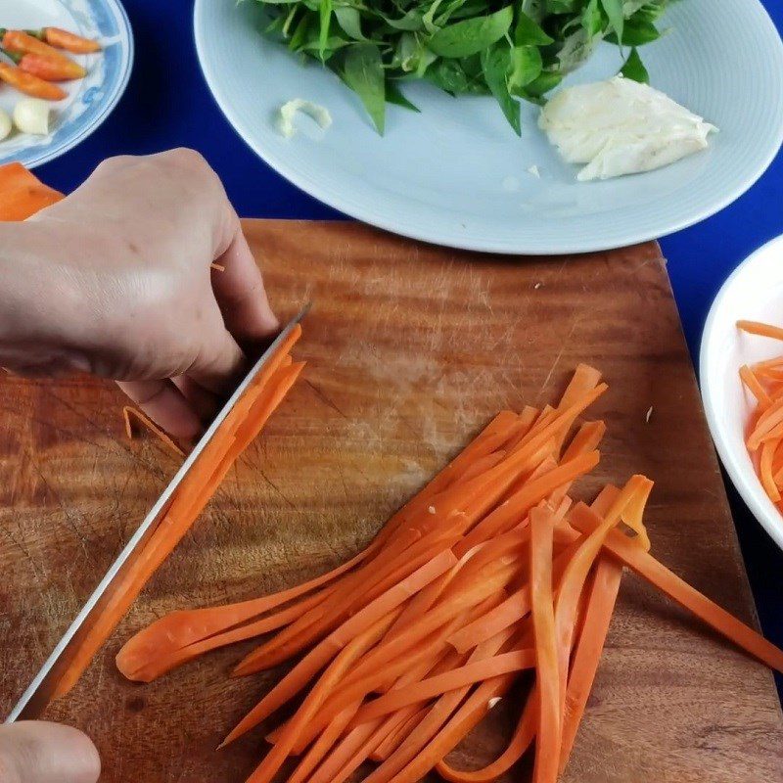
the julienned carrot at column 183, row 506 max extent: 16 centimeters
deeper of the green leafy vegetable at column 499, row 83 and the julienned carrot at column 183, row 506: the green leafy vegetable
